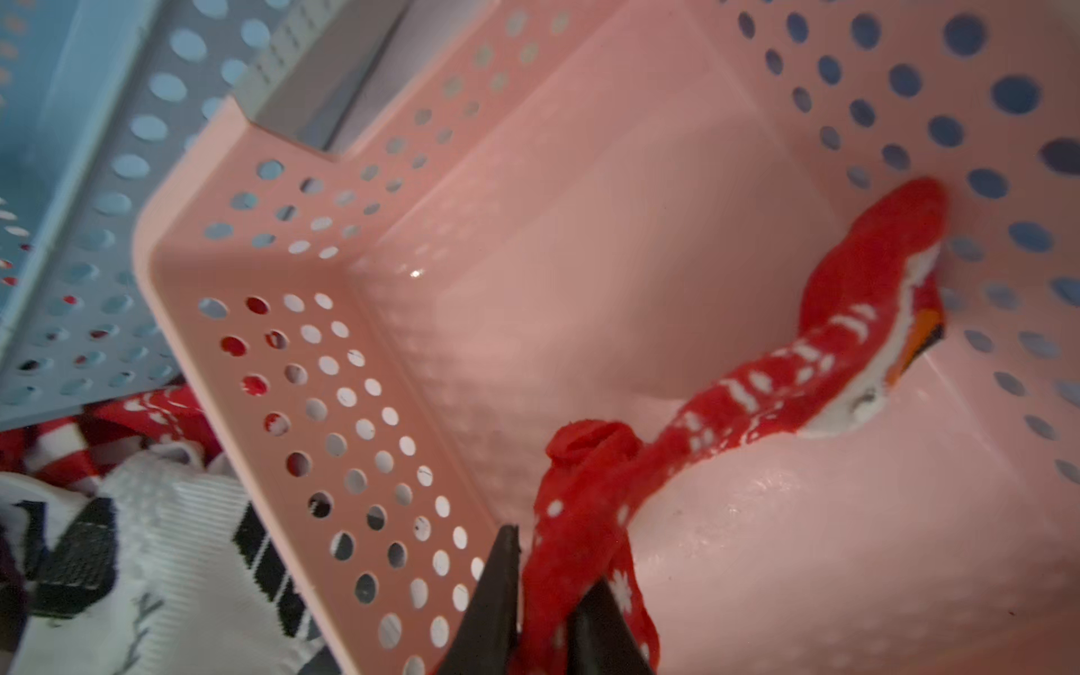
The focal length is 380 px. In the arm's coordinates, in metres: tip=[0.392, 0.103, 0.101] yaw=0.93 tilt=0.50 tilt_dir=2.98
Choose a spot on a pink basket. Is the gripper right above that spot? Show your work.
Pink basket: pixel (564, 237)
Where the gripper would land: (579, 447)
Offset right in the picture ~ -0.007 m
Offset up in the picture ~ 0.087 m
Picture right, in the arm's axes = (cos(yaw), sin(yaw)) = (cos(0.93), sin(0.93)) = (0.598, 0.802)
Picture up, in the arm's axes = (-sin(yaw), cos(yaw)) = (-0.802, 0.598)
Move = offset right * picture right + offset up * picture up = -0.007 * (0.598, 0.802) + 0.087 * (-0.802, 0.598) = (-0.074, 0.046) m
Goal = tip + move = (0.392, 0.103) + (-0.074, 0.046) = (0.318, 0.149) m
Distance to move = sqrt((-0.074)**2 + 0.046**2) = 0.087 m
Lined up (within 0.02 m)? 0.087 >= 0.02, so no
